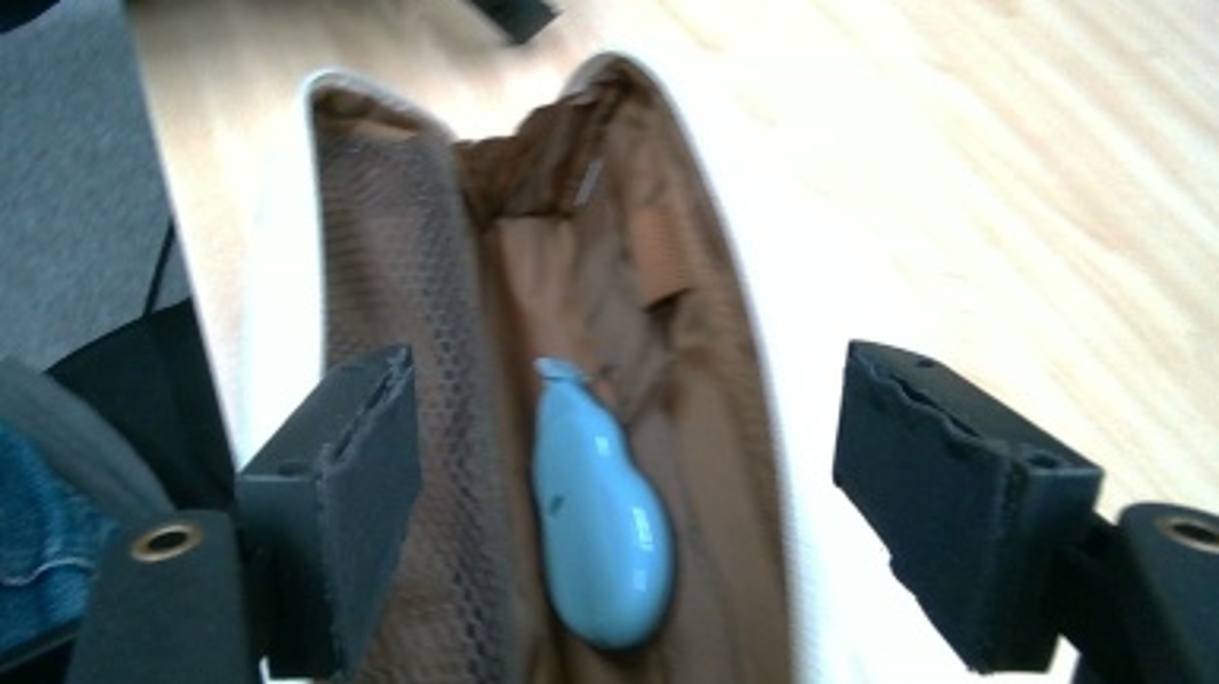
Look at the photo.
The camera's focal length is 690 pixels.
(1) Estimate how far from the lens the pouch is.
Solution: 26.4 cm.
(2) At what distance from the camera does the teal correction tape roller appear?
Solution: I'd estimate 19.4 cm.
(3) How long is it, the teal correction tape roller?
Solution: That's around 8.5 cm.
